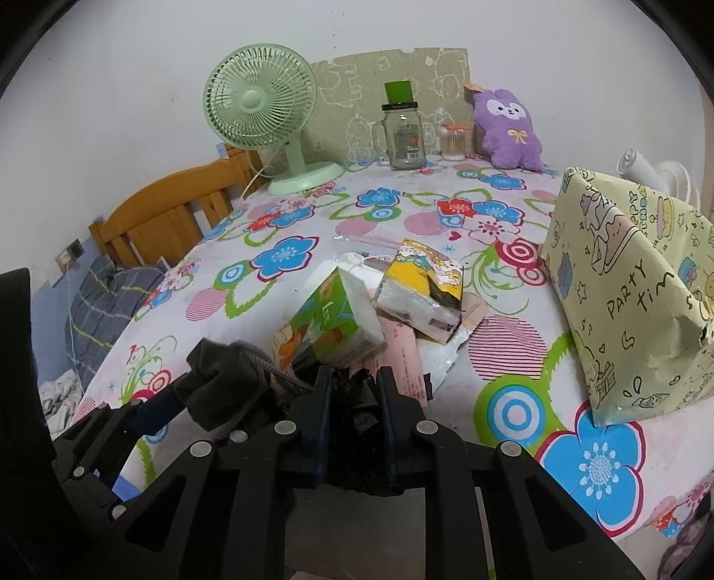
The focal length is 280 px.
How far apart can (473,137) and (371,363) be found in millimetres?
638

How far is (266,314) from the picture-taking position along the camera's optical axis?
0.771ft

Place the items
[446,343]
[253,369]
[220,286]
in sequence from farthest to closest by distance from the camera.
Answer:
[220,286], [446,343], [253,369]

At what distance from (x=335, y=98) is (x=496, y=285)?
0.585 m

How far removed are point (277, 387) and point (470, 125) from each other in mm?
677

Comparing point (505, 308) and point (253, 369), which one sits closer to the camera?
point (253, 369)

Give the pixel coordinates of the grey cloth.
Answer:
(222, 379)

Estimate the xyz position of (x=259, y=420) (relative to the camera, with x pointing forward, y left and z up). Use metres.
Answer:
(0.117, 0.046, -0.054)

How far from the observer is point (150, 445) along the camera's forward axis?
0.481 feet

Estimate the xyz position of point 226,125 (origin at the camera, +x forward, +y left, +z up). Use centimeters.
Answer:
(38.3, 23.5, 33.0)

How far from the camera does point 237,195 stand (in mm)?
696

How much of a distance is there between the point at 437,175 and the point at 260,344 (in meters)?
0.415

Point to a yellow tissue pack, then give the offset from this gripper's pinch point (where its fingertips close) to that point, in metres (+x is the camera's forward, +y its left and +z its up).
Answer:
(419, 285), offset (0.015, -0.033, 0.047)

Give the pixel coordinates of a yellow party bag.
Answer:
(625, 290)

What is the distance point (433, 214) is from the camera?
318 mm

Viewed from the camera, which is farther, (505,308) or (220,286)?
(220,286)

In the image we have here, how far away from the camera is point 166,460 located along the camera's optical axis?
13.7 centimetres

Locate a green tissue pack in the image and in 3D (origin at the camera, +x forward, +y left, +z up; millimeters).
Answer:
[338,321], at (134, 8, -8)

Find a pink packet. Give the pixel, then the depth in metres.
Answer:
[401,357], 0.142 metres

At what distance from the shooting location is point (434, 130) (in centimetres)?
53.6

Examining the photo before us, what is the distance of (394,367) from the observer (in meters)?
0.139

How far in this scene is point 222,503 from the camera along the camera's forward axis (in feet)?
0.188
